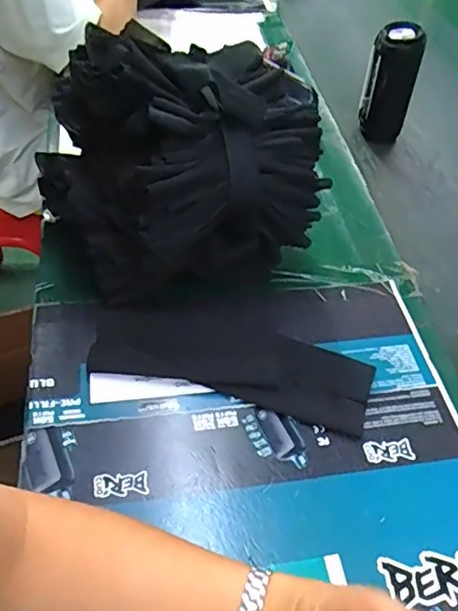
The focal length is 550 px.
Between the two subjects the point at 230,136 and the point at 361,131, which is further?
the point at 361,131

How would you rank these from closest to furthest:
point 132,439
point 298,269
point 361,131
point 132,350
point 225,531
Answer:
point 225,531 → point 132,439 → point 132,350 → point 298,269 → point 361,131

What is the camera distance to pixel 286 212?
19.70 inches

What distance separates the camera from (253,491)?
43.6cm

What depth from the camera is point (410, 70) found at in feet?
2.288

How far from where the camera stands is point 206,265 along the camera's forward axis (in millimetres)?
518

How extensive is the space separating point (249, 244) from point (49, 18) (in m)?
0.406

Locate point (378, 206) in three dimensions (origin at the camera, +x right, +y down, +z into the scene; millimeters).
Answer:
(184, -121, 681)

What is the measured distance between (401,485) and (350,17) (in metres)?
0.961

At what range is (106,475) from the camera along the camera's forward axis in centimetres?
43.1

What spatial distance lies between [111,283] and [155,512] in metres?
0.214

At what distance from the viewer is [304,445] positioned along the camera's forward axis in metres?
0.466

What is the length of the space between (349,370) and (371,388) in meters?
0.026

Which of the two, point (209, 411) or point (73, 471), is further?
point (209, 411)

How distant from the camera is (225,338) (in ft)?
1.700

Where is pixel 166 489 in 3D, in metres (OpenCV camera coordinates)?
(-0.050, 0.146, 0.433)

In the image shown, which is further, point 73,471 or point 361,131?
point 361,131

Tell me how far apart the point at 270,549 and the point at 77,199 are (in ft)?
1.151

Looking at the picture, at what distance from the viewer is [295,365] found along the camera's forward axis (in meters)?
0.504

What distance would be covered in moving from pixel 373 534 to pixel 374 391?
131mm

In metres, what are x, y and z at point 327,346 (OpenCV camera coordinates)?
(0.096, 0.040, 0.535)

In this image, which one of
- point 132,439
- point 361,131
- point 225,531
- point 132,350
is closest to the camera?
point 225,531

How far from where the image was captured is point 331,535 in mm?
418
